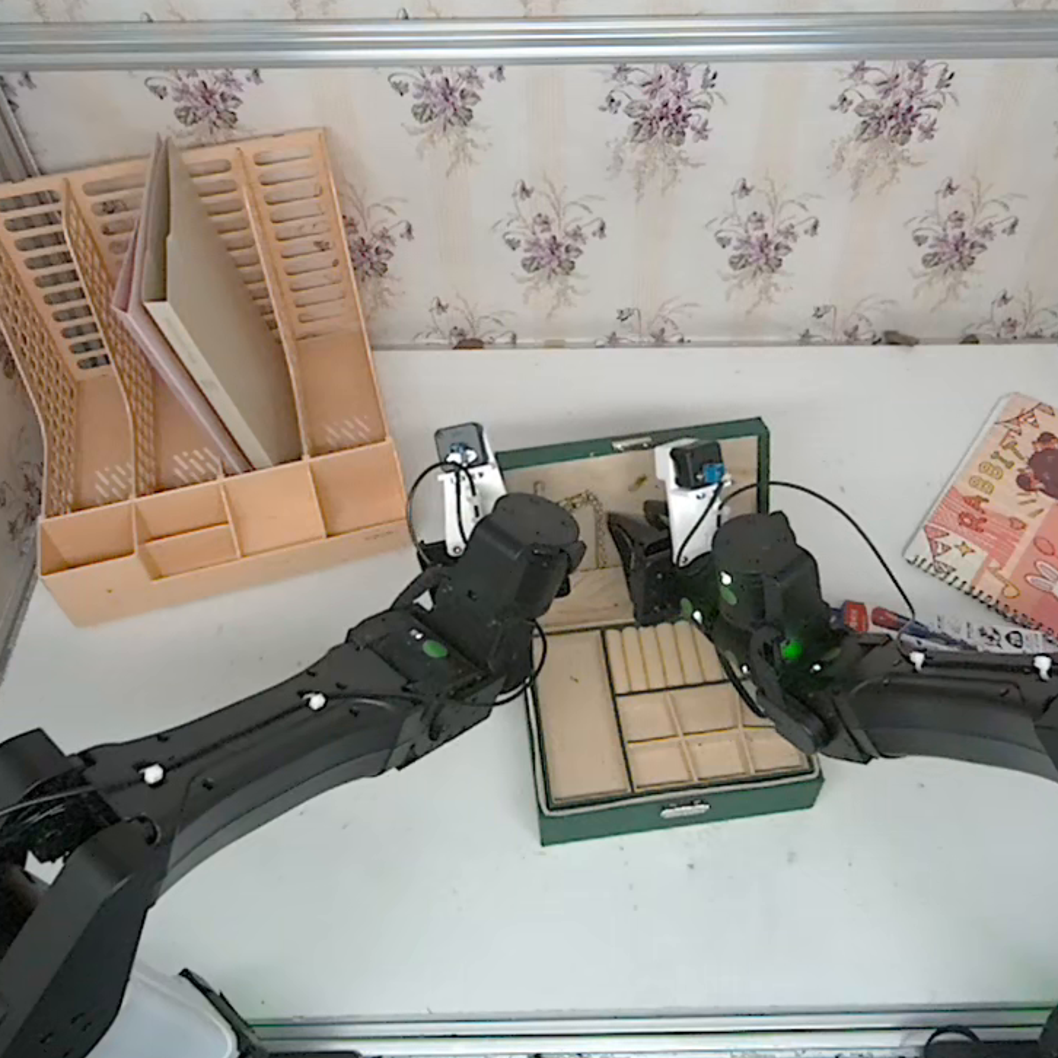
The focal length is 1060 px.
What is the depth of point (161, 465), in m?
1.113
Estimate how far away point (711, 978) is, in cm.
86.8
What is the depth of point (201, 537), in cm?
98.8
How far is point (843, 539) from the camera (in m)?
0.816
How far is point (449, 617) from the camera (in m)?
0.657
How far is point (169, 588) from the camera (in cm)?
97.9
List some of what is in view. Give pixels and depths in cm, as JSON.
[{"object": "peach plastic file organizer", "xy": [175, 346], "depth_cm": 87.7}, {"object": "beige folder in organizer", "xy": [197, 289], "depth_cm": 101.4}]
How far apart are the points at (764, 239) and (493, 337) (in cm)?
33.2
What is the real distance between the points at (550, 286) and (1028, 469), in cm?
55.3
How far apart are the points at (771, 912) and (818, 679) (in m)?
0.255
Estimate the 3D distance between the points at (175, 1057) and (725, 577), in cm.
42.5
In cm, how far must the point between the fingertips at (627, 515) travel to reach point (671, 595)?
10.8
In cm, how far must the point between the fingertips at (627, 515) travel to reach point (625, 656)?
12.5
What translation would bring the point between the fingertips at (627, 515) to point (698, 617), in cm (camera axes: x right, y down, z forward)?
4.7, 6.8, -11.6
